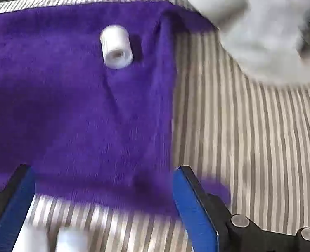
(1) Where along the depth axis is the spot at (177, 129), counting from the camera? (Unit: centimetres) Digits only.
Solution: 22.2
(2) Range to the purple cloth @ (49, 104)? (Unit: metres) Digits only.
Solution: 0.230
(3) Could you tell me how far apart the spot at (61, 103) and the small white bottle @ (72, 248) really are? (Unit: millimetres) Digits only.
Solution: 135
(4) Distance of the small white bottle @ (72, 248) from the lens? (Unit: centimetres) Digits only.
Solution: 16.2
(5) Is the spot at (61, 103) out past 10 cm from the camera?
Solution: yes
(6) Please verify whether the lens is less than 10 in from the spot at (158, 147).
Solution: yes
